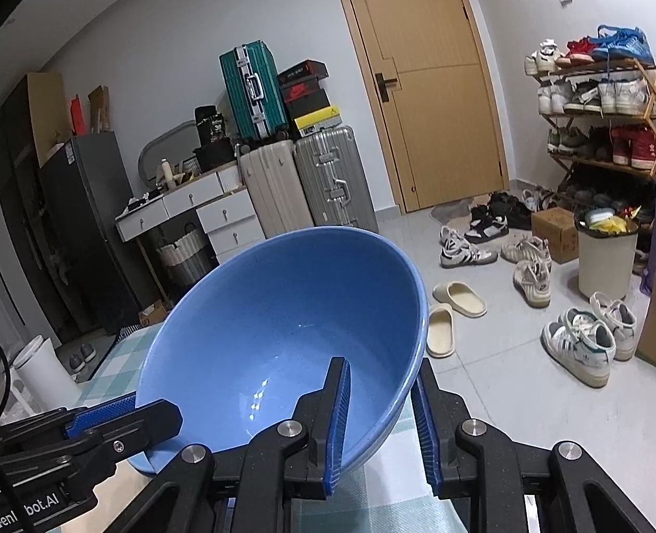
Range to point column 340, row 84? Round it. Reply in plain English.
From the viewpoint of this photo, point column 340, row 84 is 2.22 metres away.
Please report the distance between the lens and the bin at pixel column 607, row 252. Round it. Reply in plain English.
Measured from the camera, the bin at pixel column 607, row 252 is 0.82 metres away.
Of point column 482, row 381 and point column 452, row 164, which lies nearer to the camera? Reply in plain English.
Comparing point column 482, row 381 and point column 452, row 164, the smaller distance from the camera belongs to point column 482, row 381.
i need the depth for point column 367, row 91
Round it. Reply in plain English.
Point column 367, row 91 has a depth from the camera of 2.25 metres.
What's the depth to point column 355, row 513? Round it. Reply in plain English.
The camera is separated from point column 355, row 513 by 0.23 metres.
